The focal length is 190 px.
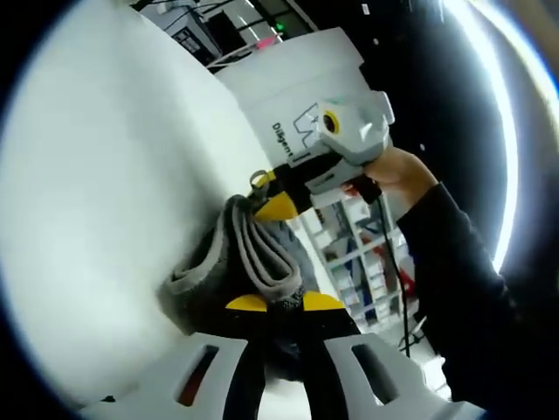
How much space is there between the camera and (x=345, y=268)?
3.220 metres

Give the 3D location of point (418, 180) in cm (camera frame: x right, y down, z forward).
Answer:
(18.0, -3.8, 19.5)

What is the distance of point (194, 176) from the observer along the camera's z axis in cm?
18.6

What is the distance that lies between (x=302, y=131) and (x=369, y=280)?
271.7 cm

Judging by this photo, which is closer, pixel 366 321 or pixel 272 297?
pixel 272 297

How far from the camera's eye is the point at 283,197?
0.659 feet

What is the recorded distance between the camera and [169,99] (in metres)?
0.180

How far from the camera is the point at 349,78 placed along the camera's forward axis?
2184 millimetres

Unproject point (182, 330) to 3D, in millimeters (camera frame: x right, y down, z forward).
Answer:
(-61, 73, 82)

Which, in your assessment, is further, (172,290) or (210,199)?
(210,199)

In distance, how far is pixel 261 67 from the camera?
2.025 metres

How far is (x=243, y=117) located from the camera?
0.808 meters

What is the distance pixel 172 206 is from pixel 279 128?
8.703ft

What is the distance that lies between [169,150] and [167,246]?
102mm

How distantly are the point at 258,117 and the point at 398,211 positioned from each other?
2970 mm

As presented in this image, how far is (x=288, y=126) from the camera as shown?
8.245 ft

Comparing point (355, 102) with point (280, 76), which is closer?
point (355, 102)
